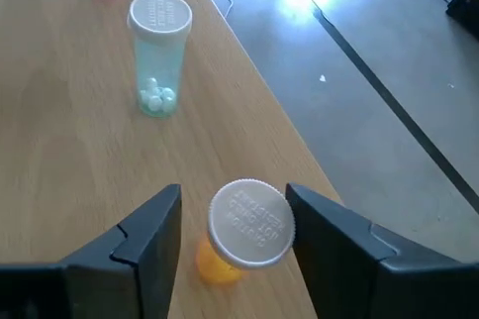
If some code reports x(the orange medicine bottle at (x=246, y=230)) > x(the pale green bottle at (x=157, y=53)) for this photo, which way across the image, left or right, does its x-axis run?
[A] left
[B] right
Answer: B
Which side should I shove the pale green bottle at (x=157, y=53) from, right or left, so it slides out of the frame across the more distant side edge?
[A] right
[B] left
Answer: B
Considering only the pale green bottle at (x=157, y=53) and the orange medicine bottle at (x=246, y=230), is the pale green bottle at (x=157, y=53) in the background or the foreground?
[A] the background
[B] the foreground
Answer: A
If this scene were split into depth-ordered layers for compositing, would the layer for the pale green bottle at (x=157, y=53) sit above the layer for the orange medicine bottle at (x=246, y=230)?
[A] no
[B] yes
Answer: A
